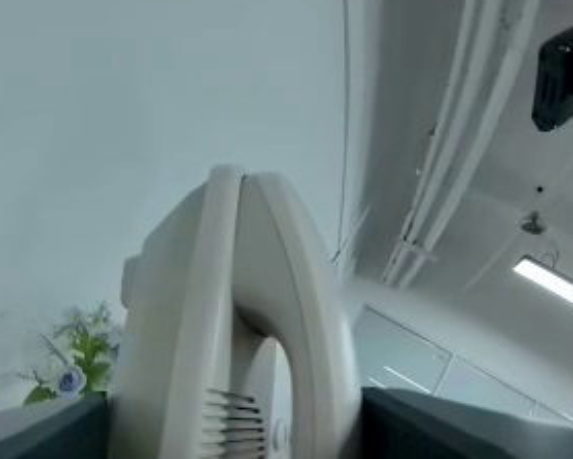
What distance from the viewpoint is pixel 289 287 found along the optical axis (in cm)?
8.6

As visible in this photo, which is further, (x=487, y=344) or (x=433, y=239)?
(x=487, y=344)

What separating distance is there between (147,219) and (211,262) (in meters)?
0.557

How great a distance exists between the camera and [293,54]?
805 millimetres

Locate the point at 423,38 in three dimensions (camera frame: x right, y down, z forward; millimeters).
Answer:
(950, -1271, 1882)

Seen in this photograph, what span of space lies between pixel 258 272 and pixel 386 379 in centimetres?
348.0

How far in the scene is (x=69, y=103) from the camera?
1.175ft

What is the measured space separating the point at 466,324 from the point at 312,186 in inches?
116.23

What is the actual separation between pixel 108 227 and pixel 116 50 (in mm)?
303

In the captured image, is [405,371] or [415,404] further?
[405,371]

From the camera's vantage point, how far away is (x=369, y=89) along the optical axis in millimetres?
1543

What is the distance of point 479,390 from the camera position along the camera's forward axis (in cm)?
287.0

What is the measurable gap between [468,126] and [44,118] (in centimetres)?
201.4

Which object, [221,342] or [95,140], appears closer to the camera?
[221,342]

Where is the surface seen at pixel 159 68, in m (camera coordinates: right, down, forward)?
(-0.208, -0.279, 0.469)

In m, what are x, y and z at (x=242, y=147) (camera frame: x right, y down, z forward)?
(-0.109, -0.211, 0.774)

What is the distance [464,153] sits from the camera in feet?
6.106

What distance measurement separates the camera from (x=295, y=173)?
44.49 inches

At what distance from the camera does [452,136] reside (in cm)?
177.7

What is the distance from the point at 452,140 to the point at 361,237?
139.2cm

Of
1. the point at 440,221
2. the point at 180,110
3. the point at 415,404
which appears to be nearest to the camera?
the point at 415,404

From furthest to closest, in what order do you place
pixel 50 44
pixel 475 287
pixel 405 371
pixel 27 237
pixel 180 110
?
pixel 475 287, pixel 405 371, pixel 180 110, pixel 27 237, pixel 50 44

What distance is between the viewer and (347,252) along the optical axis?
270.9 cm
